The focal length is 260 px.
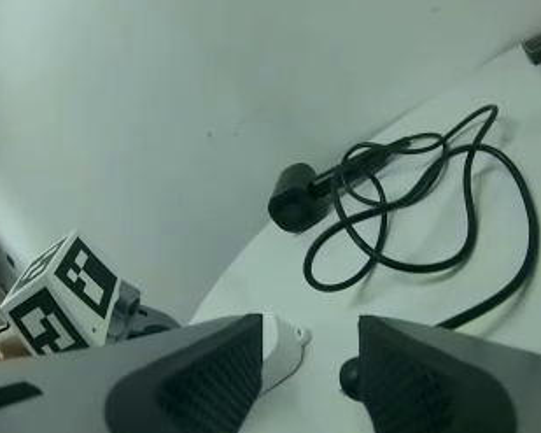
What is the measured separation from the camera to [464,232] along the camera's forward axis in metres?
0.174

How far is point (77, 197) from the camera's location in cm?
95.5

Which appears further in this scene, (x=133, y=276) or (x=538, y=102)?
(x=133, y=276)

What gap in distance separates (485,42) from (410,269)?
0.430 m

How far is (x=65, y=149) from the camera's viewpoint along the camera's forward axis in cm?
81.4

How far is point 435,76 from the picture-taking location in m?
0.367

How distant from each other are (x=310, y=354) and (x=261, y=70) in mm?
473

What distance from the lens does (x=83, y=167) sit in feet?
2.727

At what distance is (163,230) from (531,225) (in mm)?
913

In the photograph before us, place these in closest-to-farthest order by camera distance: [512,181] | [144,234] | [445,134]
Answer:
[512,181] → [445,134] → [144,234]

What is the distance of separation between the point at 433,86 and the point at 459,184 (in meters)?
0.285

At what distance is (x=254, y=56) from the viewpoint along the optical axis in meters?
0.452

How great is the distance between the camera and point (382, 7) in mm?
331

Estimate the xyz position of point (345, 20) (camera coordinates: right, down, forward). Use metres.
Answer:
(0.122, -0.332, 0.363)

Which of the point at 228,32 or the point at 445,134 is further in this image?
the point at 228,32

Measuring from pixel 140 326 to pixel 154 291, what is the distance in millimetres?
1056

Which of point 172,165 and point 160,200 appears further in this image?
point 160,200

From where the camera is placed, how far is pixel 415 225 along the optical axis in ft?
0.730

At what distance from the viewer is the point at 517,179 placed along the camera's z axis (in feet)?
0.496

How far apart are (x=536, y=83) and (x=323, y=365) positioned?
0.377 m

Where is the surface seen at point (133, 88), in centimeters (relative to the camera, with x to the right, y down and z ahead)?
(-34.5, -30.3, 57.8)

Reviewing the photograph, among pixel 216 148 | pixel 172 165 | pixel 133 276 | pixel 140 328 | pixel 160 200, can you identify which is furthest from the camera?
pixel 133 276

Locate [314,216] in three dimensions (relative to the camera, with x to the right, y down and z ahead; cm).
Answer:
(6.2, 0.1, 37.4)
